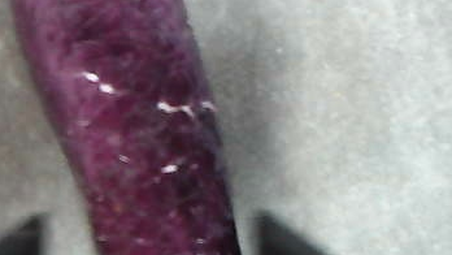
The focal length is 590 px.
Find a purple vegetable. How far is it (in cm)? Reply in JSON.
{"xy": [142, 177], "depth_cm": 11.9}
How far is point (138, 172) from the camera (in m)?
0.12
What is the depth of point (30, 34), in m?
0.12
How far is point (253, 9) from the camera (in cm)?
16.5
